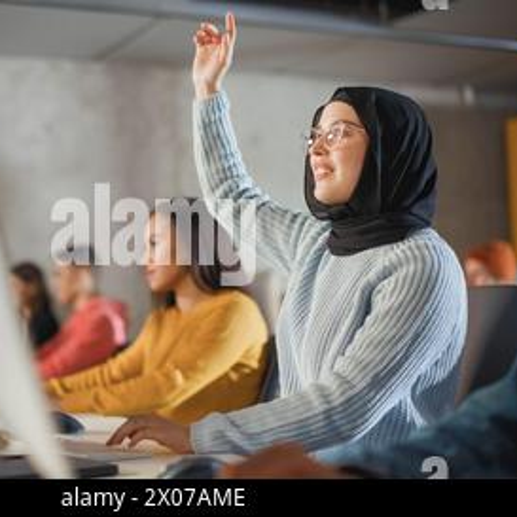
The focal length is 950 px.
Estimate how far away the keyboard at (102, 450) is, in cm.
131.3
